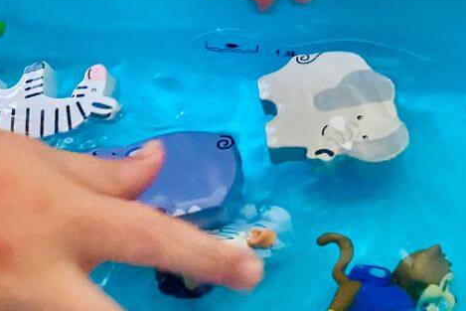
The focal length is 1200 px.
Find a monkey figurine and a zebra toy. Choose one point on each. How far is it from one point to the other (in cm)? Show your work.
Monkey figurine: pixel (388, 292), depth ≈ 37.8 cm
Zebra toy: pixel (39, 102), depth ≈ 46.5 cm
Offset in the image plane ≈ 14.7 cm
Depth offset = 46.5 - 37.8 = 8.7 cm
Distance = √(offset in the image plane² + depth offset²) = √(14.7² + 8.7²) = 17.1 cm
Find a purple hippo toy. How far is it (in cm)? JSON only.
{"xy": [194, 178], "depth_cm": 41.6}
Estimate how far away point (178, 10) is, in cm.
48.9
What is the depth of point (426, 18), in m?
0.461
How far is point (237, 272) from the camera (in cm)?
31.2
